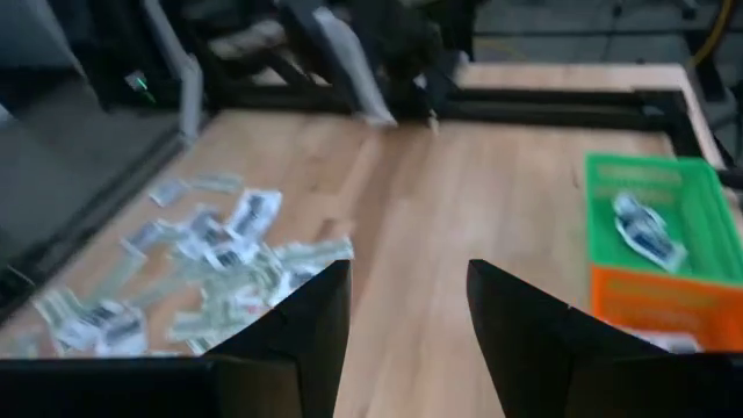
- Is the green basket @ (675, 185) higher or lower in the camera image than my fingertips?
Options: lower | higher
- higher
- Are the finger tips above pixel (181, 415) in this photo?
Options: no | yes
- yes
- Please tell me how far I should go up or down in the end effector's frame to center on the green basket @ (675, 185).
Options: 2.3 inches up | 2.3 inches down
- 2.3 inches down
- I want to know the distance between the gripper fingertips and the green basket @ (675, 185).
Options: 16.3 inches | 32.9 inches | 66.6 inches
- 16.3 inches
